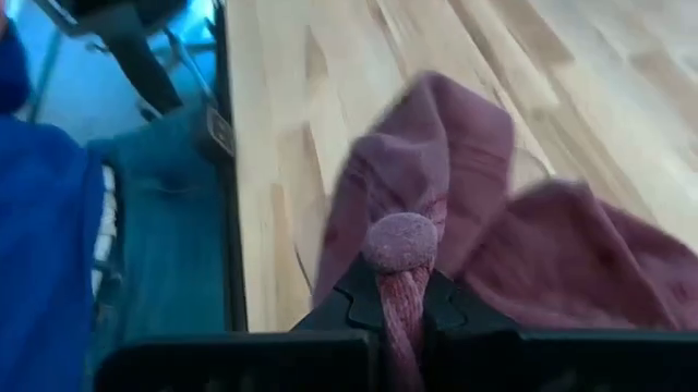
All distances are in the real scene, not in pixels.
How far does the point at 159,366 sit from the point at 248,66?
53.4 cm

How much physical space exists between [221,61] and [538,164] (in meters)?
0.454

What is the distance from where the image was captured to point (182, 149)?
49.6 cm

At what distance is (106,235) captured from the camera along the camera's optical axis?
0.455 metres

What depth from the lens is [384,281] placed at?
0.078 metres

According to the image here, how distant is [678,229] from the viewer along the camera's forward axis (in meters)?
0.297

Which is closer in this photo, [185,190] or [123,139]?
[185,190]

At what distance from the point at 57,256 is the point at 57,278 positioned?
0.081 ft

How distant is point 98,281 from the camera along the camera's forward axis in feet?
1.429

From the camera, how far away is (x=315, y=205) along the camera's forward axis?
1.226 feet

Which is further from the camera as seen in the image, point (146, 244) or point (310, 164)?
point (146, 244)

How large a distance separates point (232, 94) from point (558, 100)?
406mm

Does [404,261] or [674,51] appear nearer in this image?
[404,261]

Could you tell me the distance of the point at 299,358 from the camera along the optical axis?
34 mm

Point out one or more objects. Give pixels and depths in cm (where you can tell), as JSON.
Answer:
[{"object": "maroon hat", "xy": [400, 305]}, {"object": "pompom", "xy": [400, 242], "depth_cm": 8.2}]

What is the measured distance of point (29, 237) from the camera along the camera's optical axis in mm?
386

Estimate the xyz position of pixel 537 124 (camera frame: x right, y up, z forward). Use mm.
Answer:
(193, 77, 373)

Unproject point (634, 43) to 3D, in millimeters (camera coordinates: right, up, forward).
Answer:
(320, 177, 401)
